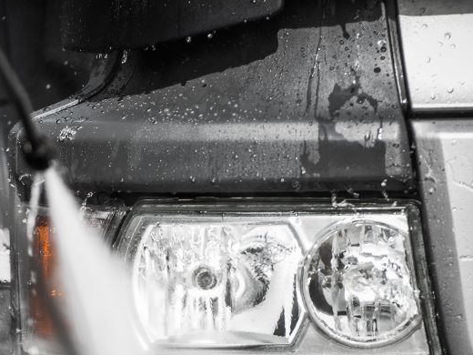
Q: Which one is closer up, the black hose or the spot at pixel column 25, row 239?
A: The black hose.
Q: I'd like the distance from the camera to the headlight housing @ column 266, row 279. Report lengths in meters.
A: Around 1.84m.
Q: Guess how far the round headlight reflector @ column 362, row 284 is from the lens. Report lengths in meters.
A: Around 1.83m.
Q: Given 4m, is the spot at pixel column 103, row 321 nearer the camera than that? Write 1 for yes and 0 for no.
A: 1
